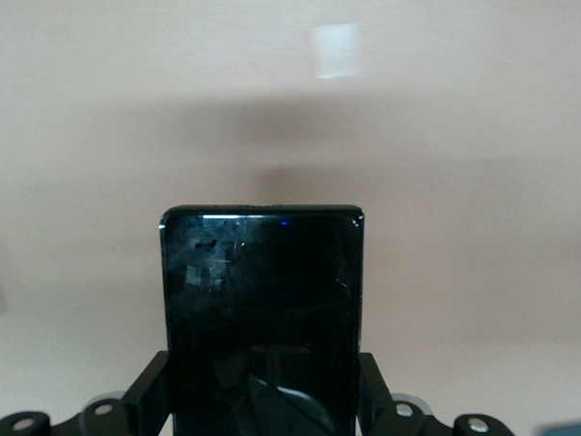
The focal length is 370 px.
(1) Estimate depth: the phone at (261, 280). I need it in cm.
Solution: about 12.7 cm
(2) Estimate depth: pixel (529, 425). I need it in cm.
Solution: about 36.8 cm
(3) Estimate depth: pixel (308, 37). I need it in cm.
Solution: about 23.3 cm
